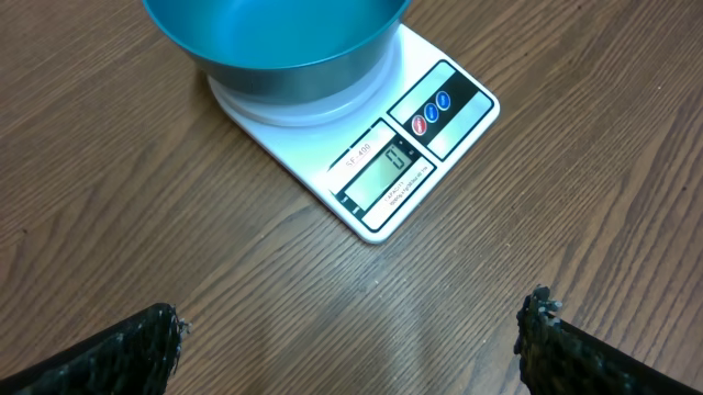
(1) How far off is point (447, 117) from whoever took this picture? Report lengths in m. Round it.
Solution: about 0.27 metres
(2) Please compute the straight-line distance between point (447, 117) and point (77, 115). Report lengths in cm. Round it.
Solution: about 30 centimetres
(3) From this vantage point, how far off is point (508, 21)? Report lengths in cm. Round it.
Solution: about 32 centimetres
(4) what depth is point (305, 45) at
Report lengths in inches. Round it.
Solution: about 10 inches
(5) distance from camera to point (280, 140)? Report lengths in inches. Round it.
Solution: about 10 inches
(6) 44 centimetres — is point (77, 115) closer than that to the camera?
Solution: yes
